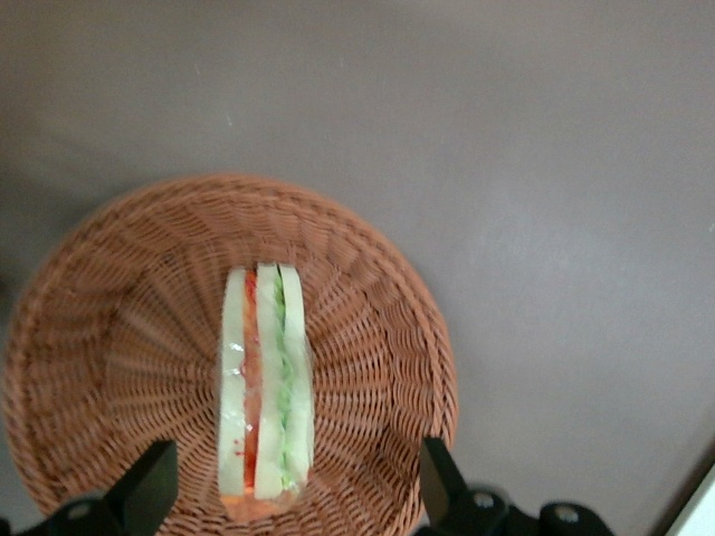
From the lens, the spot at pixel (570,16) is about 31 centimetres away.
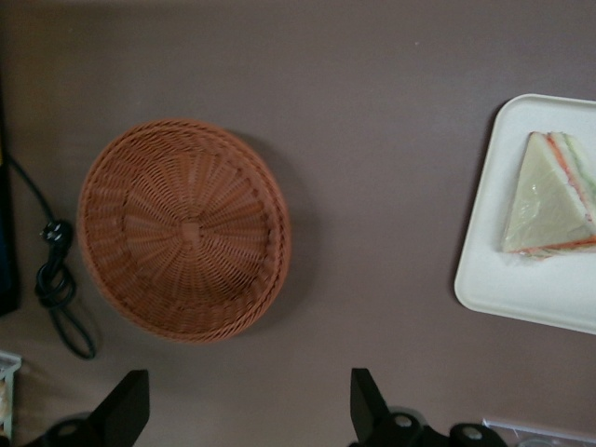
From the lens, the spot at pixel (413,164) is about 45 centimetres away.
